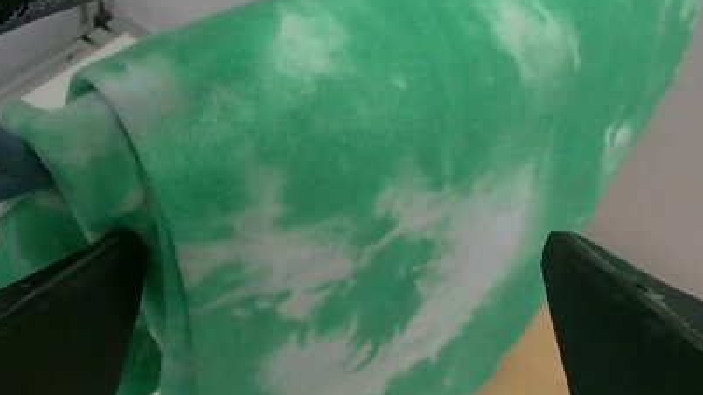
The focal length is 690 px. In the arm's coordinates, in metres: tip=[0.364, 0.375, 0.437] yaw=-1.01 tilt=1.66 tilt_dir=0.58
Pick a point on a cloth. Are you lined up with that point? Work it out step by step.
Cloth: at (343, 159)
Spot straight below the gripper: (329, 281)
Error right in the image ≈ -0.003 m
Error up in the image ≈ 0.011 m
Image right, in the arm's axes = (cos(yaw), sin(yaw)) = (cos(-1.01), sin(-1.01)) = (0.532, -0.847)
Image up, in the arm's axes = (-sin(yaw), cos(yaw)) = (0.847, 0.532)
Move = error right × image right + error up × image up = -0.003 × (0.532, -0.847) + 0.011 × (0.847, 0.532) = (0.008, 0.008) m
New position = tip + move = (0.364, 0.375) + (0.008, 0.008) = (0.372, 0.383) m
Length of the move = √(0.008² + 0.008²) = 0.011 m
Lined up (within 0.02 m)? 0.011 < 0.02, so yes
